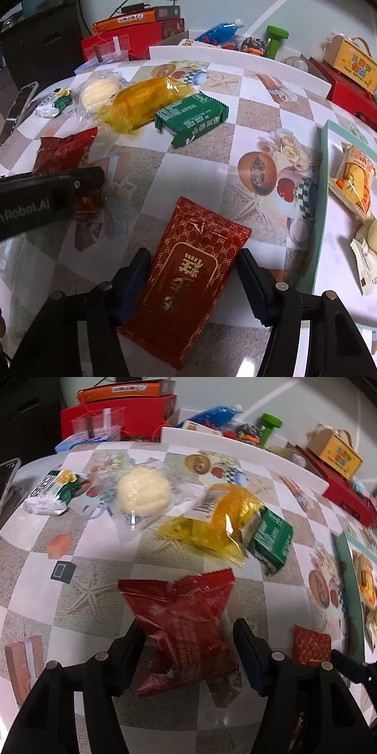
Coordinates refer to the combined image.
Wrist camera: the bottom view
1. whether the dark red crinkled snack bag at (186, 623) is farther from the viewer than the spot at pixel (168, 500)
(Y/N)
N.
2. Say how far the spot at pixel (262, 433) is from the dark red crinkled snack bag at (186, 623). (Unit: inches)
25 in.
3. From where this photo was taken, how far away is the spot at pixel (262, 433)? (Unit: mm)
441 mm.
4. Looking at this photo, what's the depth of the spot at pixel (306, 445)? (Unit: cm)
46 cm.
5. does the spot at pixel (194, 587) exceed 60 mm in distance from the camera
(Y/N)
Y.
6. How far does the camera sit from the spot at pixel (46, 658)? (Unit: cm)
9 cm.
